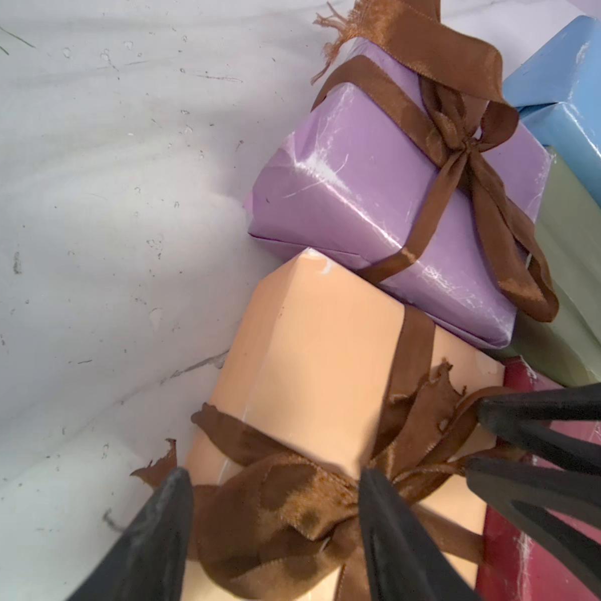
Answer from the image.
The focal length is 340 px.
Would you say the brown ribbon bow located at (276, 499) is less than 1cm from the gripper's fingertips?
(a) No
(b) Yes

(a) No

Would you say the lilac box located at (370, 209) is less than 7.5cm from the gripper's fingertips?
(a) Yes
(b) No

(b) No

